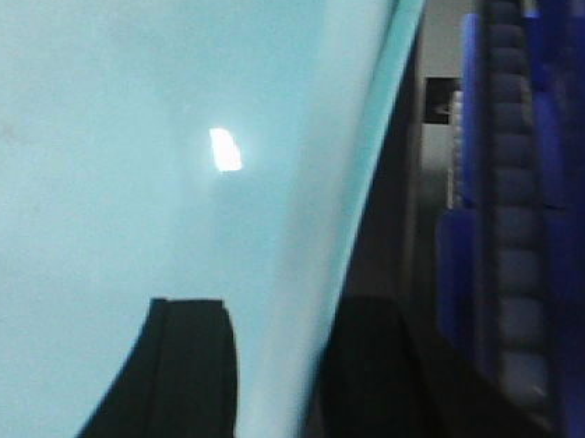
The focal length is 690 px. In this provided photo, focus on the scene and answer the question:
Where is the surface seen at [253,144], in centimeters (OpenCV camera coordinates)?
(-1.2, -2.2, 20.6)

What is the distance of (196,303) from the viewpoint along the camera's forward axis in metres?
0.104

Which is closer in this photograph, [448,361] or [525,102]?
[448,361]

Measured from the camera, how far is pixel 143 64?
19.8 cm

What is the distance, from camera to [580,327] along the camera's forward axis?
1.284ft

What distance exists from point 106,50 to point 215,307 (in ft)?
0.399

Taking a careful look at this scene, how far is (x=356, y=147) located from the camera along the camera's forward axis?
0.342 feet

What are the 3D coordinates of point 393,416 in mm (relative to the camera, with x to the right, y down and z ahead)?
(12, 24, 87)

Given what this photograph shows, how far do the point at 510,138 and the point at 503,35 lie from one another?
0.128m

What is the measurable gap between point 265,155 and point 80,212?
0.061 meters

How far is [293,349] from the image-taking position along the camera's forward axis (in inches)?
3.91

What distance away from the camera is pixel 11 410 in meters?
0.226

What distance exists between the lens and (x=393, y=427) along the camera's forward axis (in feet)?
0.281

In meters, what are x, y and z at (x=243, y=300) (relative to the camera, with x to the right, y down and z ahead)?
(-0.015, 0.025, 0.210)

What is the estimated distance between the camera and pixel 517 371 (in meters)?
0.400

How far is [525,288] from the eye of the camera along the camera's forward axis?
1.409ft

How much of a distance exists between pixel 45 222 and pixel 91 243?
1.6 cm

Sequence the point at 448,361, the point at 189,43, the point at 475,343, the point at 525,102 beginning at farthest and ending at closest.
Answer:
the point at 525,102 > the point at 475,343 > the point at 189,43 > the point at 448,361

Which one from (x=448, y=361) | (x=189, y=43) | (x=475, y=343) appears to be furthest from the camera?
(x=475, y=343)

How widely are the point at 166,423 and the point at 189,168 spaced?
13.5 centimetres

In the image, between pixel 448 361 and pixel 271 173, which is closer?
pixel 448 361

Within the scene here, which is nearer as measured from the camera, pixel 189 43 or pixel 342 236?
pixel 342 236

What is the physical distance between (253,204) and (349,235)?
0.332 ft
